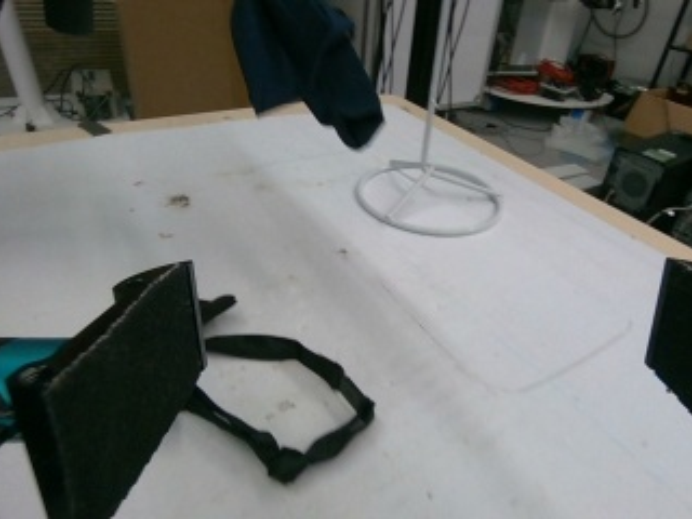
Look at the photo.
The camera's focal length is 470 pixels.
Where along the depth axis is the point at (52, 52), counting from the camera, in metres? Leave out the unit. 2.319
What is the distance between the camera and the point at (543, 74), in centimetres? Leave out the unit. 291.2
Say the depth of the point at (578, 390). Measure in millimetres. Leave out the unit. 261
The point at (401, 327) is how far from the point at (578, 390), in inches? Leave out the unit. 4.3
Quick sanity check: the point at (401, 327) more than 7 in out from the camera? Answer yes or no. yes
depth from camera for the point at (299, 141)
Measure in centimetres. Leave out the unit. 54.6
